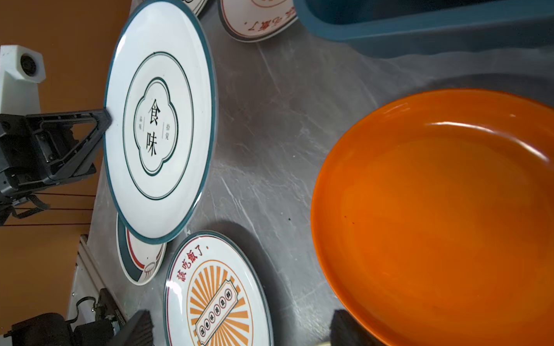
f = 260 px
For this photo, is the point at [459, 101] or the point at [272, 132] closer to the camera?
The point at [459, 101]
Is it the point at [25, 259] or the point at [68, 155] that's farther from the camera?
The point at [25, 259]
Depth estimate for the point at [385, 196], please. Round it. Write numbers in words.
Twenty centimetres
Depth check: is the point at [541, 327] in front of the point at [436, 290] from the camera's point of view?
Yep
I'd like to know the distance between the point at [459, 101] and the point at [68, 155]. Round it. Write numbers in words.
Thirty-two centimetres
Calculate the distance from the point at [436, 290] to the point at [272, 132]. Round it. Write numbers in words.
Eighteen centimetres
